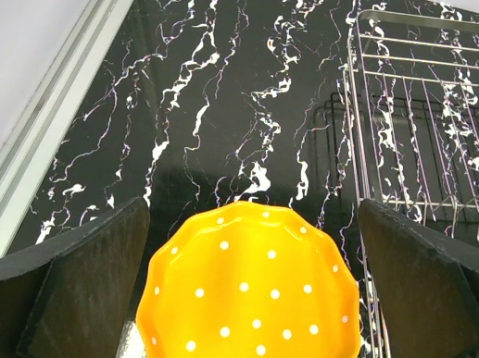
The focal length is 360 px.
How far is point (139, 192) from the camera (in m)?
0.406
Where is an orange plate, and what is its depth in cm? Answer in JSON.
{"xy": [250, 298], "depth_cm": 33.2}
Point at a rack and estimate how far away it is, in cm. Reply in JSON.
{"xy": [449, 99], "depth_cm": 53.5}
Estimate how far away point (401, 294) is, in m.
0.107
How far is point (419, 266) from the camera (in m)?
0.096
